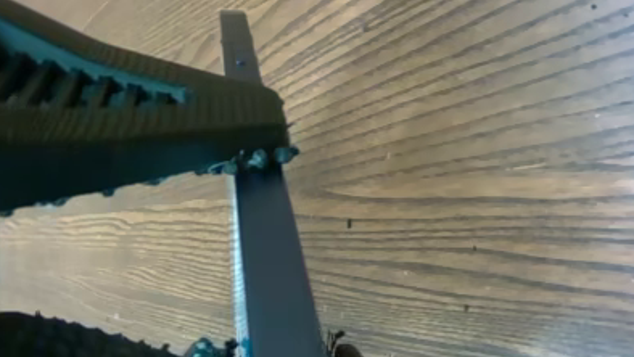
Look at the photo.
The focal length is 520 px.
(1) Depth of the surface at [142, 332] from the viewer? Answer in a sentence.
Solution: The surface at [142, 332] sits about 17.3 in away.
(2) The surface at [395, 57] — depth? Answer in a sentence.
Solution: It's about 10.1 in away.
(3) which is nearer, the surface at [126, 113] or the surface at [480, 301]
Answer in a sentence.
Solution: It looks like the surface at [126, 113] is nearer.
